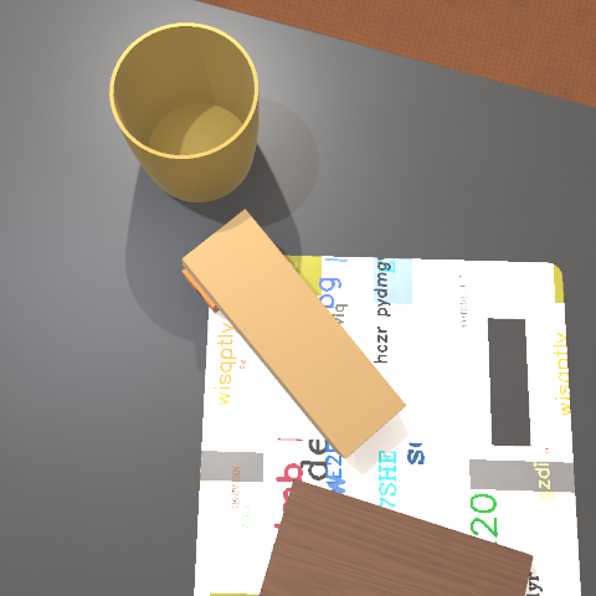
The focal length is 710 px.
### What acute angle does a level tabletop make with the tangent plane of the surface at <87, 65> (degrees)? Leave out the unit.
0

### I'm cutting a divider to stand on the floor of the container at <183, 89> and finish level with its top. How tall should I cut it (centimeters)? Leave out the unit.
10

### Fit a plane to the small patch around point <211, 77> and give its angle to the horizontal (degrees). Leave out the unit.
86

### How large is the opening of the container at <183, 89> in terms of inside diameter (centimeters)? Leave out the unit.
9

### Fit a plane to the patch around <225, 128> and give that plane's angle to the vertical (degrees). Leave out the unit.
90

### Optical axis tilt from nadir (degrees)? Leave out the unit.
12

